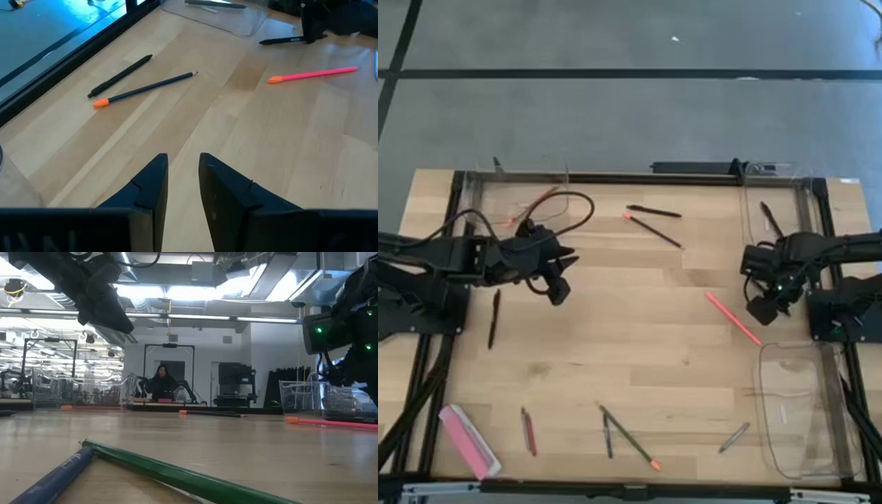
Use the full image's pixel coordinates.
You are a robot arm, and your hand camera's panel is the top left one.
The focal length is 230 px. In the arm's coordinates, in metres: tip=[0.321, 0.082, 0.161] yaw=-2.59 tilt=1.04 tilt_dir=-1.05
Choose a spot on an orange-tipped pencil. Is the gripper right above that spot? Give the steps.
Orange-tipped pencil: at (146, 89)
Where the gripper would land: (163, 246)
Gap right in the picture ≈ -0.029 m
Gap up in the picture ≈ 0.233 m
Picture right, in the arm's axes = (cos(yaw), sin(yaw)) = (cos(-2.59), sin(-2.59)) = (-0.852, -0.524)
Picture up, in the arm's axes = (-sin(yaw), cos(yaw)) = (0.524, -0.852)
Move = gap right × picture right + gap up × picture up = -0.029 × (-0.852, -0.524) + 0.233 × (0.524, -0.852) = (0.147, -0.183) m
Target = tip + move = (0.321, 0.082) + (0.147, -0.183) = (0.468, -0.101) m
Length of the move = √(0.147² + (-0.183)²) = 0.235 m
Lined up (within 0.02 m)? 0.235 ≥ 0.02, so no
